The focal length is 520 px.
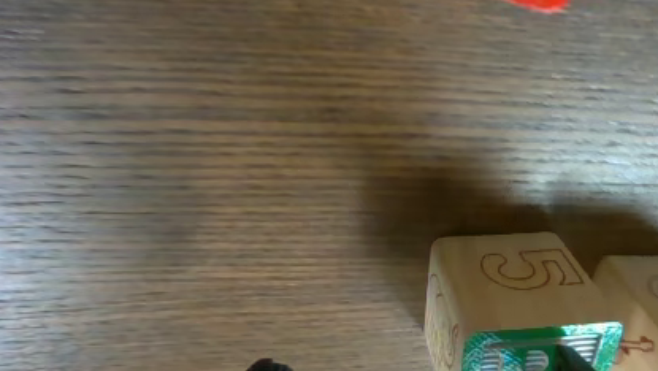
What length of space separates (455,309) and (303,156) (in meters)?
0.042

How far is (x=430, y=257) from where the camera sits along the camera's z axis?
4.49 inches

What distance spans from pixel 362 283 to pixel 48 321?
2.75 inches

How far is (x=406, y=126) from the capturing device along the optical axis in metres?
0.101

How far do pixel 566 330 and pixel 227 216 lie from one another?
7.0 centimetres

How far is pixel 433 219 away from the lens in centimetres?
11.1

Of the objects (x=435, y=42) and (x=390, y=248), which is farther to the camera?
(x=390, y=248)

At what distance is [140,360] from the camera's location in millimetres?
128

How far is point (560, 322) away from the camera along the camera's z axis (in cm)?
8.7

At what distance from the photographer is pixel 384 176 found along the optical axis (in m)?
0.106

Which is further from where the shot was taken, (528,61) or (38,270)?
(38,270)

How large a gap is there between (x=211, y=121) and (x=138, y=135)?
0.045ft

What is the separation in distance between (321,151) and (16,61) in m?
0.053

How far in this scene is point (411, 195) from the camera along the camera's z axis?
0.355 feet

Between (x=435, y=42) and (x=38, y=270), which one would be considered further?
(x=38, y=270)

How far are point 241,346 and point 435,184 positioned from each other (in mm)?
62

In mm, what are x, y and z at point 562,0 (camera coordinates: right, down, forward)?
(29, -23, 61)

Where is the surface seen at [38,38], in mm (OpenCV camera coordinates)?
(-48, -24, 93)

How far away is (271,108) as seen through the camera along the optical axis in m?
0.099

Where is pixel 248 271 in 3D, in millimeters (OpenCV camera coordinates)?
(-17, 19, 116)

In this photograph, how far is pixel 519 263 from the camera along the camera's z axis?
10.3 centimetres
